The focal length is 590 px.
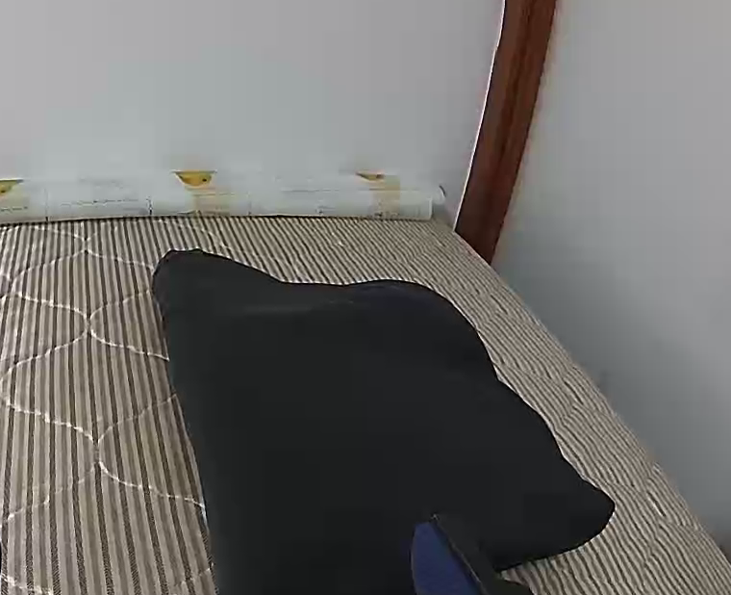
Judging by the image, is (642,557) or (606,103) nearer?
(642,557)

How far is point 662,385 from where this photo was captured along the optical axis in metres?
0.699

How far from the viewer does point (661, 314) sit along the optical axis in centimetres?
70.1

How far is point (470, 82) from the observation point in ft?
2.679

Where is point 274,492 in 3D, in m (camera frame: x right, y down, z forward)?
(-0.053, 0.118, 0.346)

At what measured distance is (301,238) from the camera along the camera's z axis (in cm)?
72.4

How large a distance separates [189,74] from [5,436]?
18.54 inches

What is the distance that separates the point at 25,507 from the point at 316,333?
268mm

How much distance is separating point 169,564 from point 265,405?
137 millimetres

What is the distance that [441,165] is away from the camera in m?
0.869

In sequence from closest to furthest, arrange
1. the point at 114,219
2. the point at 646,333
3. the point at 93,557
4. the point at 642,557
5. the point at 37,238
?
the point at 93,557 → the point at 642,557 → the point at 37,238 → the point at 114,219 → the point at 646,333

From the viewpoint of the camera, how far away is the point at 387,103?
77.7 cm

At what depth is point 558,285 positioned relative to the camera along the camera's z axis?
0.865 meters

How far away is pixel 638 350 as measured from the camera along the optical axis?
734mm

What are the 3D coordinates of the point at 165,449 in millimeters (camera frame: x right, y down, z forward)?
(-131, 101, 370)

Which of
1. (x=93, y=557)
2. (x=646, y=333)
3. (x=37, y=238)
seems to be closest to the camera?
(x=93, y=557)

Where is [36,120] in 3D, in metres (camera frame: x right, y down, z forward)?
(-0.360, -0.212, 0.580)

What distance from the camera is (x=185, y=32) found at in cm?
61.2

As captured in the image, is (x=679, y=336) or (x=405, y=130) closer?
(x=679, y=336)

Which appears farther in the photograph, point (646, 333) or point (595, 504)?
point (646, 333)

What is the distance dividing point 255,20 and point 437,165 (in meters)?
0.345

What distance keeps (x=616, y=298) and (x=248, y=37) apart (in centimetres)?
57.3

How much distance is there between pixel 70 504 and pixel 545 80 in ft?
2.756
